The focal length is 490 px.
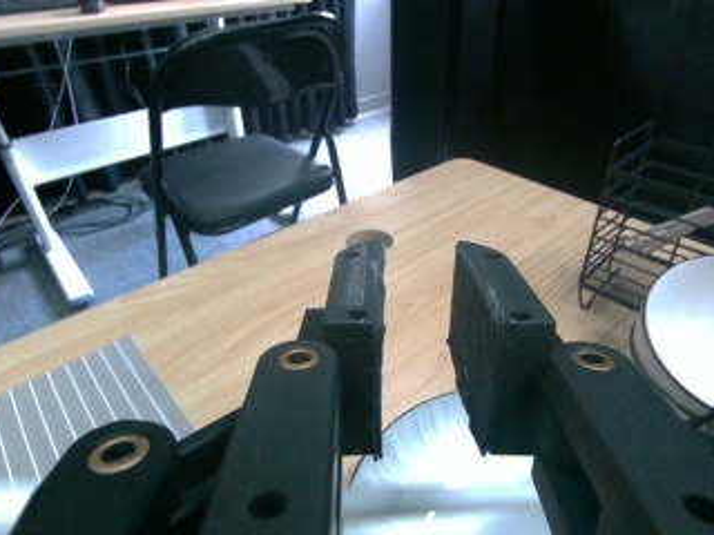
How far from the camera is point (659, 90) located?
1.15 m

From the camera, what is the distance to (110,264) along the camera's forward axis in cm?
165.8

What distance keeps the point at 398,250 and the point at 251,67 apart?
0.57 m

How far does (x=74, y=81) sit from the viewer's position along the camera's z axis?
173.0 cm

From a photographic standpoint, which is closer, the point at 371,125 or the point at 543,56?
the point at 543,56

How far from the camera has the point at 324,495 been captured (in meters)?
0.05

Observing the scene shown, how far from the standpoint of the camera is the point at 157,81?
2.575 ft

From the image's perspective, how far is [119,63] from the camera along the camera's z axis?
1.79m

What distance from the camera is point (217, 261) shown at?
0.49m

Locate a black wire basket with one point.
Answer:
[681, 201]

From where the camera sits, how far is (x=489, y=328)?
82 mm

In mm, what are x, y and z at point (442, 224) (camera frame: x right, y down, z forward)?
(97, -49, 542)

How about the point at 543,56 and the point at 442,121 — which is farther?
the point at 442,121

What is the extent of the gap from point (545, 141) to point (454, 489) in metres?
1.39

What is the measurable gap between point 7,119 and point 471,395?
2.05 metres

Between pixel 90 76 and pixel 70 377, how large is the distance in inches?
68.67

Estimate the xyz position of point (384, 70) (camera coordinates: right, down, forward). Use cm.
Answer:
(15.9, -110.5, 270.5)

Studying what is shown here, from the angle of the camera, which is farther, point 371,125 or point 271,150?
point 371,125
